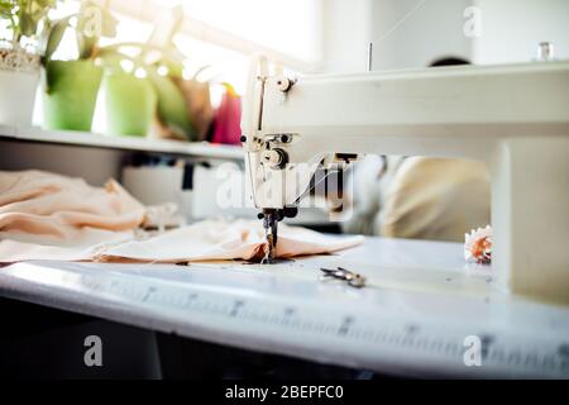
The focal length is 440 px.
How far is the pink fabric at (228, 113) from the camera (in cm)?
174.7
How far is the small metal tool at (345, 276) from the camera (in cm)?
70.1
